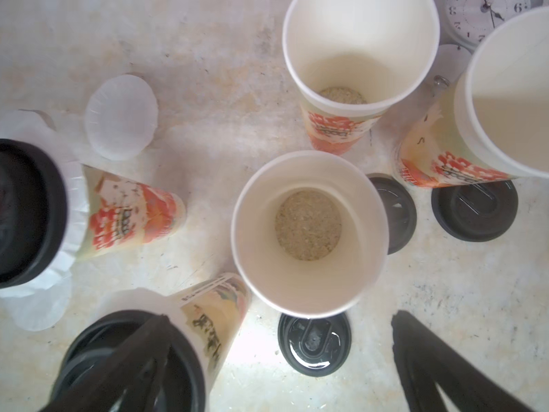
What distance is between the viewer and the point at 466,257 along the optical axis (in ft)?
0.897

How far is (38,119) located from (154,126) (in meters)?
0.192

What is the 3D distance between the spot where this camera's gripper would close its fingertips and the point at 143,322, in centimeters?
8.7

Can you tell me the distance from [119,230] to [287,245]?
0.155 meters

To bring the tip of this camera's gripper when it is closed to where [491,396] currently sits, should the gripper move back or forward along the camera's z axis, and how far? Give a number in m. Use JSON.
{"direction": "back", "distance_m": 0.039}

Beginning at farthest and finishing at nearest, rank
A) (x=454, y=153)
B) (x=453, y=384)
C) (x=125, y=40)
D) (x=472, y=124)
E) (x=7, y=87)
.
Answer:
(x=7, y=87)
(x=125, y=40)
(x=454, y=153)
(x=472, y=124)
(x=453, y=384)

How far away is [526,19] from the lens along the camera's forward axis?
4.79 inches

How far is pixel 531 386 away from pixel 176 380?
0.382 metres

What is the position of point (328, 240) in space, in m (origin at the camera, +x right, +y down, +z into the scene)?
(0.056, 0.033, 0.236)

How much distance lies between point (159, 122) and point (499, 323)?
498 millimetres

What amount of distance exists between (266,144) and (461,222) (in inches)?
9.84

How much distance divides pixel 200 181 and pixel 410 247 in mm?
285

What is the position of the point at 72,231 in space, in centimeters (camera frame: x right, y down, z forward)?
(-13.3, 1.6, 15.4)

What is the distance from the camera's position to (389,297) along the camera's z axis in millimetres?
283

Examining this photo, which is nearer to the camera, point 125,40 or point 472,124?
point 472,124

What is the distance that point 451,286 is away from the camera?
0.900 feet

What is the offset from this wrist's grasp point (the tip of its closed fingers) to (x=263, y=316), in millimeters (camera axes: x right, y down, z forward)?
(-16, 84, 206)

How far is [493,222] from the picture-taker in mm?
256

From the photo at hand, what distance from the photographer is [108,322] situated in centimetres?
13.6

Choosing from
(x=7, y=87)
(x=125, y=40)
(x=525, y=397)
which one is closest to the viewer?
(x=525, y=397)

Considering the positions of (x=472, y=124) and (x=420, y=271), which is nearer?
(x=472, y=124)

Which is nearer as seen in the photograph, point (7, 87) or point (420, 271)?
point (420, 271)

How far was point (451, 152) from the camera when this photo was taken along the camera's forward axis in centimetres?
15.8

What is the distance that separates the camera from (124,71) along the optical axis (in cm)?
34.9

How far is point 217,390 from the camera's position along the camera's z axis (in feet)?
1.002

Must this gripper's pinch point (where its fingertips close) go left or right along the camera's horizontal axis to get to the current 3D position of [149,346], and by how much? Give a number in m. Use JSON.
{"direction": "left", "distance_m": 0.046}

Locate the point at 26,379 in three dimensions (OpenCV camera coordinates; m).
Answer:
(-0.358, 0.233, 0.343)
